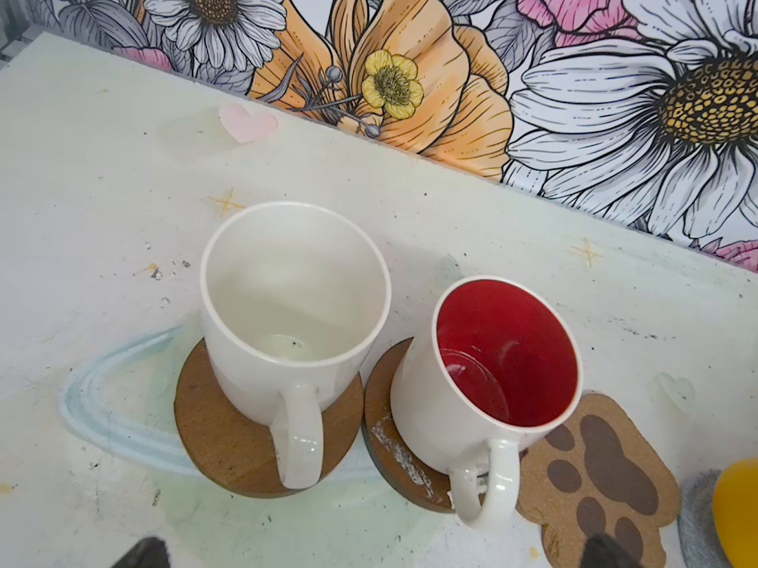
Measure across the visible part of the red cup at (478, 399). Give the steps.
True size ≈ 10.9 cm
Edges: (436, 470), (541, 297)
Size in the image = sqrt((541 - 436)^2 + (470 - 297)^2) = 202 px
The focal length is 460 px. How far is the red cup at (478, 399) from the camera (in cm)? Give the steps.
Distance = focal length * true size / size in the image = 460 * 10.9 / 202 = 24.8 cm
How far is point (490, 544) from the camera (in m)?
0.28
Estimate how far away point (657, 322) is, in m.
0.42
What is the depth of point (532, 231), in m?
0.44
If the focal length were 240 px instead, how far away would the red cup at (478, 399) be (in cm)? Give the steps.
Distance = focal length * true size / size in the image = 240 * 10.9 / 202 = 13.0 cm
